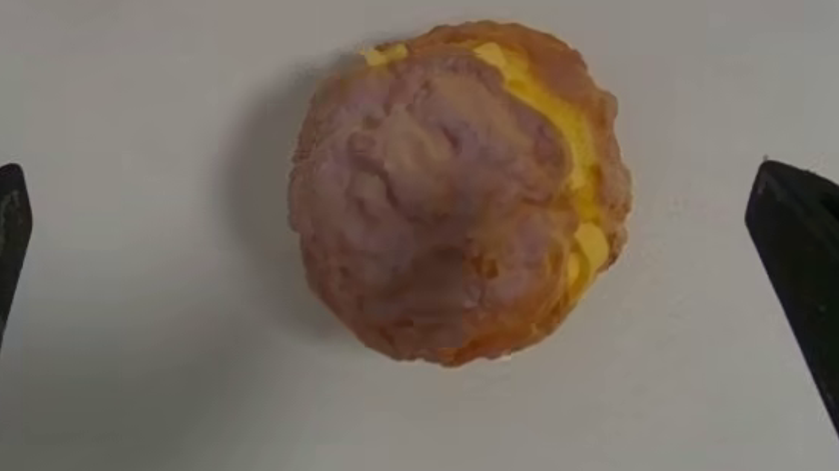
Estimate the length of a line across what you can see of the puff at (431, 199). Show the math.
Actual size ≈ 7.2 cm
Edges: (292, 228), (624, 161)
Apparent size = sqrt((624 - 292)^2 + (228 - 161)^2) = 339 px
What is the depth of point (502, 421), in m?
0.247
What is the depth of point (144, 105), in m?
0.263
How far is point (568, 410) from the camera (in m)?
0.245
